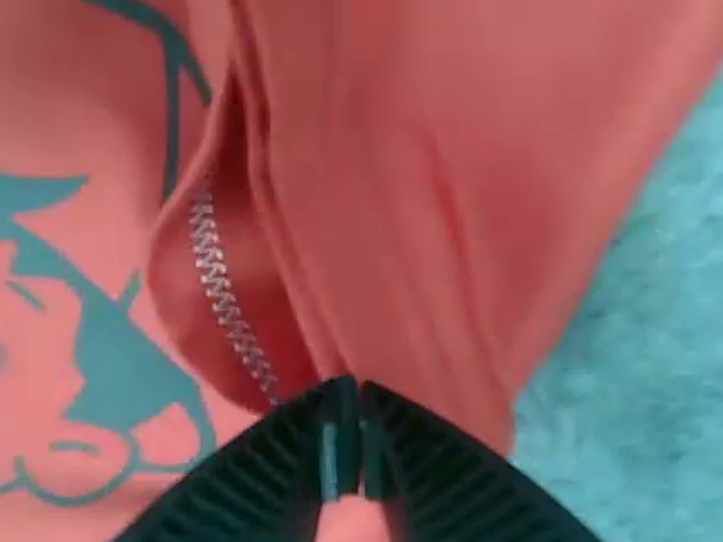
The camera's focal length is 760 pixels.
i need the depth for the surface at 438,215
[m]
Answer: 0.142 m
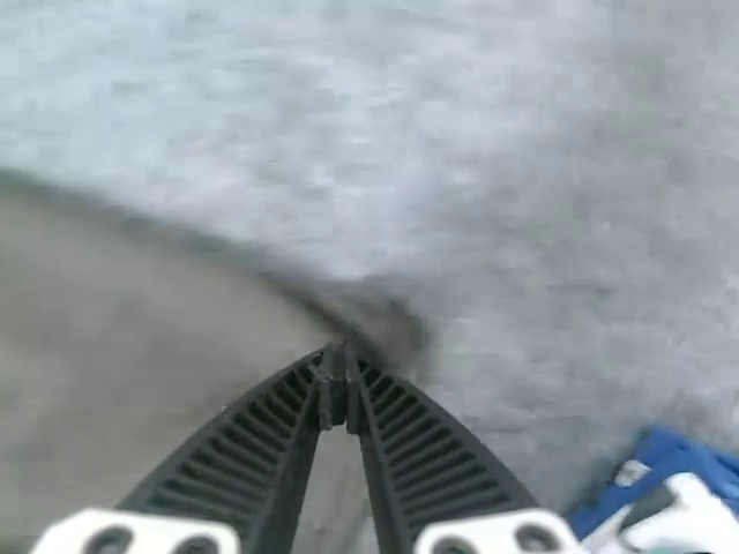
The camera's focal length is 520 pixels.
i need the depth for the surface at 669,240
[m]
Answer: 0.183 m
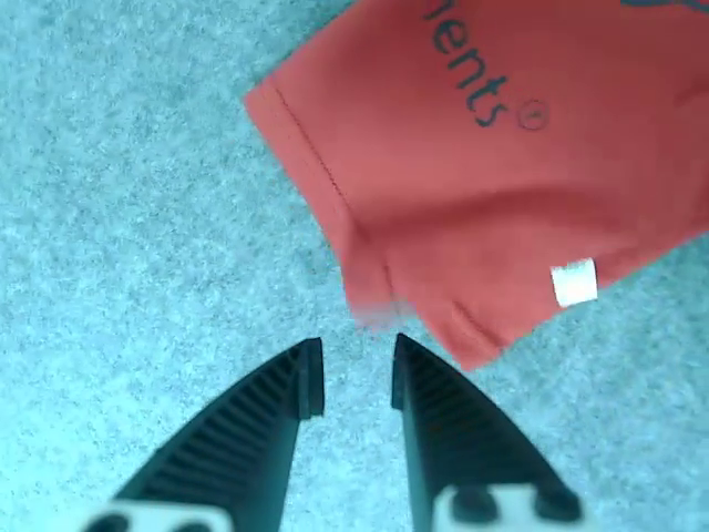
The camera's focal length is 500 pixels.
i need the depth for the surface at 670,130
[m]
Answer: 0.185 m
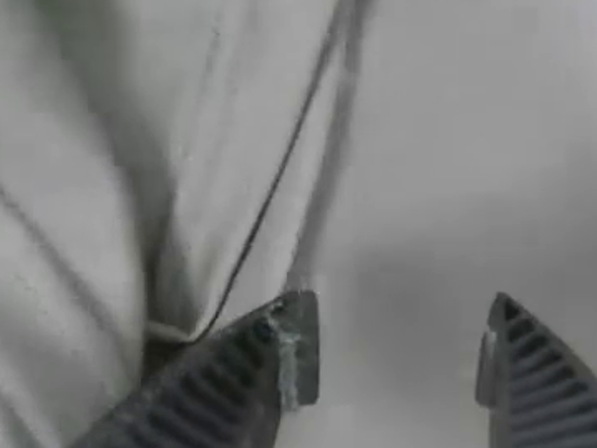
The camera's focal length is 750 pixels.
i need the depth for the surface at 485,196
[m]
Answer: 0.143 m
